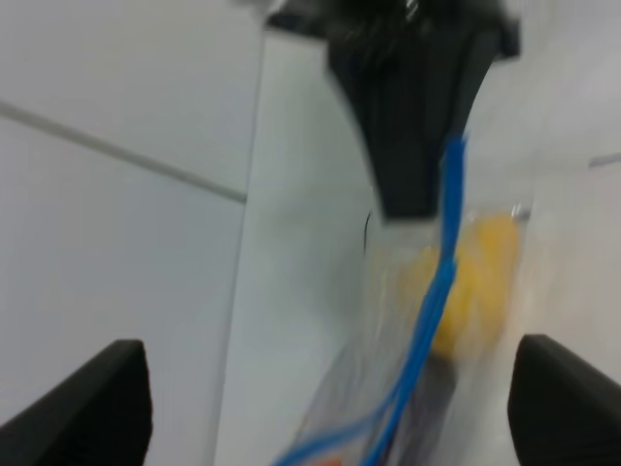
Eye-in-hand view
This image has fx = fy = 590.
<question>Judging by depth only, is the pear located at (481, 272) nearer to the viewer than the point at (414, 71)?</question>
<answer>No.</answer>
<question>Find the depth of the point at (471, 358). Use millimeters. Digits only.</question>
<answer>377</answer>
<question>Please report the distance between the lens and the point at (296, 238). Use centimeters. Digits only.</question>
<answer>57.4</answer>
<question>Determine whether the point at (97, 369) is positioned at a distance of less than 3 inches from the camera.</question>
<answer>No.</answer>
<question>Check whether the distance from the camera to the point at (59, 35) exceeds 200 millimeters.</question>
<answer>Yes.</answer>
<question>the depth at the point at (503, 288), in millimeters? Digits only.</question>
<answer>376</answer>
